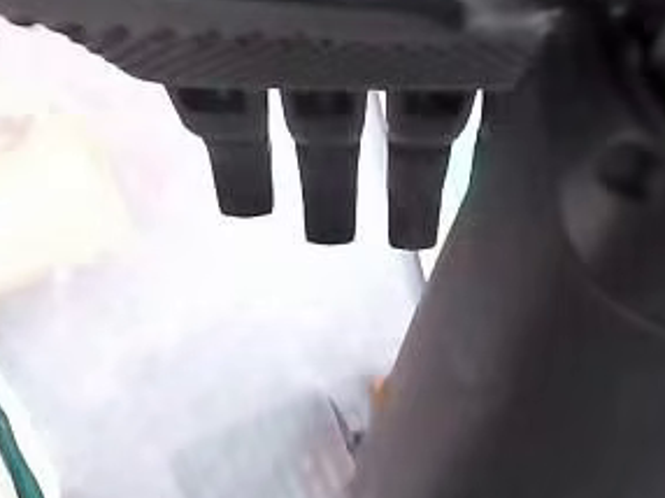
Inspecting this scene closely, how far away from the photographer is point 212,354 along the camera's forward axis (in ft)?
1.596

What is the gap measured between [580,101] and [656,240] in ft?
0.038

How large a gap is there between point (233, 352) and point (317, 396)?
75mm

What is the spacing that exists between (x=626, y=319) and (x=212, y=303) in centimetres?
43.9

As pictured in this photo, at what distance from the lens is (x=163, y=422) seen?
0.488m

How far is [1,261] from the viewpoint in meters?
0.351

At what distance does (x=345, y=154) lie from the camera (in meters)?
0.135

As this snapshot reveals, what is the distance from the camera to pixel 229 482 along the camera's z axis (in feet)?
1.694

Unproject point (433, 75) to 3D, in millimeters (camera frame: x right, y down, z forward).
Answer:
(10, -16, 66)

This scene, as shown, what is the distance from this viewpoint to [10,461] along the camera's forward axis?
449 millimetres

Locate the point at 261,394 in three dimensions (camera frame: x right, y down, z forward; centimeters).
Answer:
(-5.0, 10.6, 50.5)

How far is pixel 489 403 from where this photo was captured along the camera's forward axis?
0.060 meters

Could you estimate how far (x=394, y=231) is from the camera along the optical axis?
15.3cm

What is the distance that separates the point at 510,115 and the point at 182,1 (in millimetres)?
26

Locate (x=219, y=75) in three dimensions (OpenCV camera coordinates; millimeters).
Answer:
(-12, -19, 78)

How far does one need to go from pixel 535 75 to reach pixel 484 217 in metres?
0.012

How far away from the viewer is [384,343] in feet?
1.720
